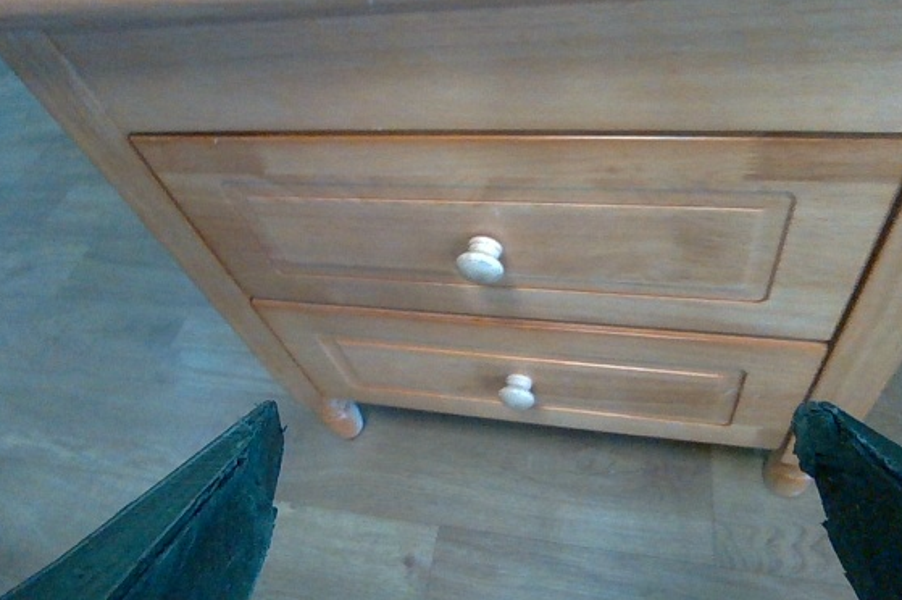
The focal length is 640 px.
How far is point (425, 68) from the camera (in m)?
0.26
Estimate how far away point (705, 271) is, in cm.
32.6
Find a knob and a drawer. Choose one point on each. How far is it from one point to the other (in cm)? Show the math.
Knob: at (476, 263), depth ≈ 32.9 cm
Drawer: at (610, 379), depth ≈ 43.3 cm
Gap across the image ≈ 11.8 cm
Depth gap = 43.3 - 32.9 = 10.4 cm
Straight-line distance = √(gap across the image² + depth gap²) = √(11.8² + 10.4²) = 15.7 cm
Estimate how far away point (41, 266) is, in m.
0.94
